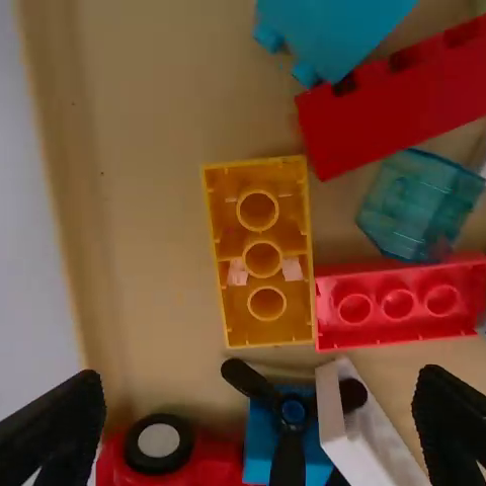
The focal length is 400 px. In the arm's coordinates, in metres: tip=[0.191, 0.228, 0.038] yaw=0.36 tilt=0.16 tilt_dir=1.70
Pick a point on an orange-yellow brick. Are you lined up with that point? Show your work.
Orange-yellow brick: at (296, 244)
Spot straight below the gripper: (255, 301)
Error right in the picture ≈ 0.014 m
Error up in the picture ≈ 0.021 m
Picture right, in the arm's axes = (cos(yaw), sin(yaw)) = (cos(0.36), sin(0.36)) = (0.936, 0.352)
Picture up, in the arm's axes = (-sin(yaw), cos(yaw)) = (-0.352, 0.936)
Move = error right × picture right + error up × picture up = 0.014 × (0.936, 0.352) + 0.021 × (-0.352, 0.936) = (0.006, 0.025) m
New position = tip + move = (0.191, 0.228) + (0.006, 0.025) = (0.197, 0.253) m
Length of the move = √(0.006² + 0.025²) = 0.026 m
Lined up (within 0.02 m)? 0.026 ≥ 0.02, so no
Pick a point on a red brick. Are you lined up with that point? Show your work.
Red brick: at (402, 305)
Spot straight below the gripper: (255, 301)
Error right in the picture ≈ 0.057 m
Error up in the picture ≈ -0.007 m
Picture right, in the arm's axes = (cos(yaw), sin(yaw)) = (cos(0.36), sin(0.36)) = (0.936, 0.352)
Picture up, in the arm's axes = (-sin(yaw), cos(yaw)) = (-0.352, 0.936)
Move = error right × picture right + error up × picture up = 0.057 × (0.936, 0.352) + (-0.007) × (-0.352, 0.936) = (0.056, 0.014) m
New position = tip + move = (0.191, 0.228) + (0.056, 0.014) = (0.247, 0.242) m
Length of the move = √(0.056² + 0.014²) = 0.058 m
Lined up (within 0.02 m)? 0.058 ≥ 0.02, so no
